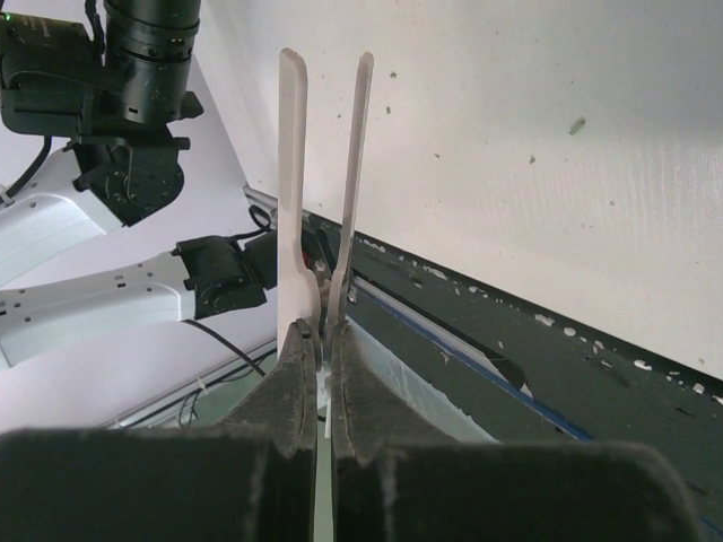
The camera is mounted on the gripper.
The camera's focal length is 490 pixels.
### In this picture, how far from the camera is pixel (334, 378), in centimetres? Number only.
9.7

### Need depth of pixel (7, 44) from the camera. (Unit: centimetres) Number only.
26.5

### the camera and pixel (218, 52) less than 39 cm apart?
no

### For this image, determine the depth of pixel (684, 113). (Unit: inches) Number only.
5.1

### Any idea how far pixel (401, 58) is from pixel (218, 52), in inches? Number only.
16.1

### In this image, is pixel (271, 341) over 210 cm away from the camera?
no

